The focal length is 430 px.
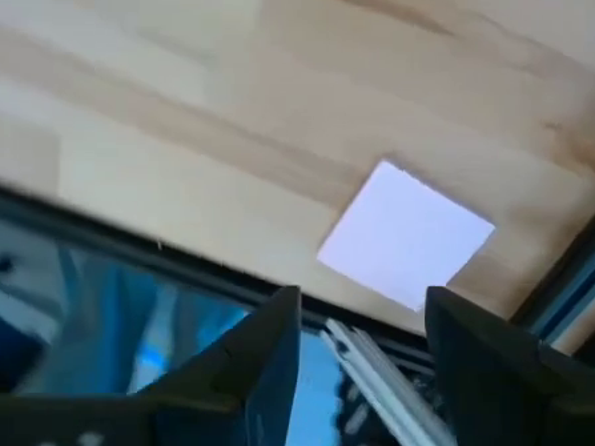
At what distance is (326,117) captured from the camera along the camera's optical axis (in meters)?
0.224

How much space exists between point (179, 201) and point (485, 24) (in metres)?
0.189

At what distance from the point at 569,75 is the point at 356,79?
0.100 metres

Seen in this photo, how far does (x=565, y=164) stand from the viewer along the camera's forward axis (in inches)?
8.48

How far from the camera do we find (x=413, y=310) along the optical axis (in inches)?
10.99

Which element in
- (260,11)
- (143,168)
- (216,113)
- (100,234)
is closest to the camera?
(260,11)

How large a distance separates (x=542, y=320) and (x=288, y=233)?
0.523 ft

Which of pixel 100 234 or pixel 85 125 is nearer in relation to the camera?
pixel 85 125

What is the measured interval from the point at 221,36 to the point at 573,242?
0.220 meters

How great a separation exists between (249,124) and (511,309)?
198 mm

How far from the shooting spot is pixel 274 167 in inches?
9.57

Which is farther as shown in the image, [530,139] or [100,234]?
[100,234]

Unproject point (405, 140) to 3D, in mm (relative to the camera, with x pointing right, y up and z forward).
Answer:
(57, 43, 223)

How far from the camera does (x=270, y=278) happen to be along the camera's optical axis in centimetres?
28.4

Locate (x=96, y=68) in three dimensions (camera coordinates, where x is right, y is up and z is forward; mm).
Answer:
(-104, 80, 231)

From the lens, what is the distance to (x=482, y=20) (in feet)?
0.624

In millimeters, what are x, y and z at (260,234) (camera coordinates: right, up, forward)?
(-22, -7, 267)

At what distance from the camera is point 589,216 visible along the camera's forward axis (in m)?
0.227

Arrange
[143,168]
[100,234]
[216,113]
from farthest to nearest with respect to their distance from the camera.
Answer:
[100,234]
[143,168]
[216,113]

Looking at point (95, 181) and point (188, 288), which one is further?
point (188, 288)

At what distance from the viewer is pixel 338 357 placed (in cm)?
28.5

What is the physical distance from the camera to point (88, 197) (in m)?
0.274

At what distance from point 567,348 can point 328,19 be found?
0.800 ft
